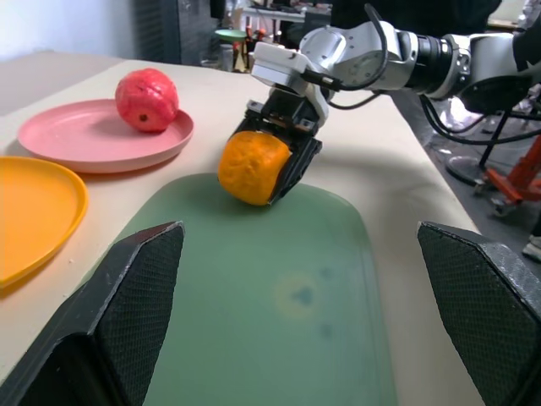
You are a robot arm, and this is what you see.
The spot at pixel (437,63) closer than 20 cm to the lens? no
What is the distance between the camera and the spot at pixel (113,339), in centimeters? roughly 6.0 cm
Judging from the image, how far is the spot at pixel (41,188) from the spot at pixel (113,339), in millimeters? roughly 307 mm
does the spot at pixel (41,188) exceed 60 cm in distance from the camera no
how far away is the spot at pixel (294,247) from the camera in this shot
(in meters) roughly 0.279 m
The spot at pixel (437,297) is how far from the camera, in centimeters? roughly 9.0 cm
